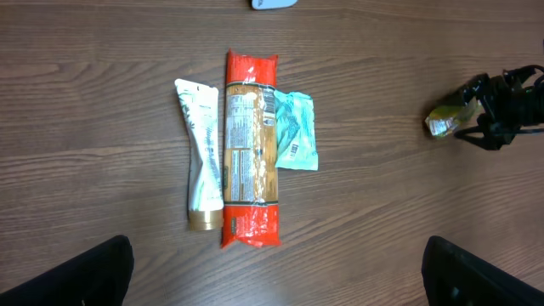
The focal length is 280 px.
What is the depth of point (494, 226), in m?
0.584
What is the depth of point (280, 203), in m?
0.452
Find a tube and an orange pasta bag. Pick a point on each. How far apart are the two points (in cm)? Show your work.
Tube: at (197, 94), depth ≈ 39.7 cm
Orange pasta bag: at (250, 171), depth ≈ 40.5 cm
Difference in the image plane ≈ 13.4 cm
Depth difference = 40.5 - 39.7 = 0.8 cm
Distance = √(difference in the image plane² + depth difference²) = √(13.4² + 0.8²) = 13.4 cm
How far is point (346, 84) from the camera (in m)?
0.518
